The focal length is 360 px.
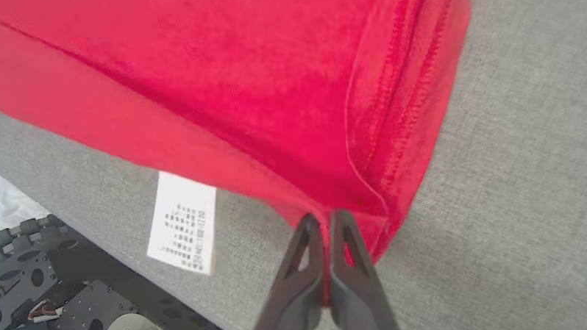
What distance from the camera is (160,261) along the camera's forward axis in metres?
0.191

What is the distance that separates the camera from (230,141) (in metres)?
0.165

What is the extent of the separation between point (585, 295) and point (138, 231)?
7.81 inches

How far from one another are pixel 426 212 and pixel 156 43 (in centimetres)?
15.1

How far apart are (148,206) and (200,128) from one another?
0.192 ft

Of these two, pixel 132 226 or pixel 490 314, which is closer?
pixel 490 314

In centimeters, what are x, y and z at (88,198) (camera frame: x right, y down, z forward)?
(-11.4, 1.9, 21.2)

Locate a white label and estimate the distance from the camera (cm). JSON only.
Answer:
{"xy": [182, 223], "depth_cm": 18.7}

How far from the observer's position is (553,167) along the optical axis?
0.121 meters

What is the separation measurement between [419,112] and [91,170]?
7.08 inches

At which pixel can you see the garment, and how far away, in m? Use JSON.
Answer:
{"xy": [219, 21], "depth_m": 0.174}

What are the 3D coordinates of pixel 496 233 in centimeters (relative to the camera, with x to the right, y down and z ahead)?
(7.5, 2.5, 12.9)

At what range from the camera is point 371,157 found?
0.140m

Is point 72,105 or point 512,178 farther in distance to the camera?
point 72,105

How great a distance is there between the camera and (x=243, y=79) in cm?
16.7

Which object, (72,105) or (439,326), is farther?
(72,105)

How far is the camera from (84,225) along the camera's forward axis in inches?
8.35

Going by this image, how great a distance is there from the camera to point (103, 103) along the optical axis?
189 mm

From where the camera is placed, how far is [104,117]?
7.42 inches
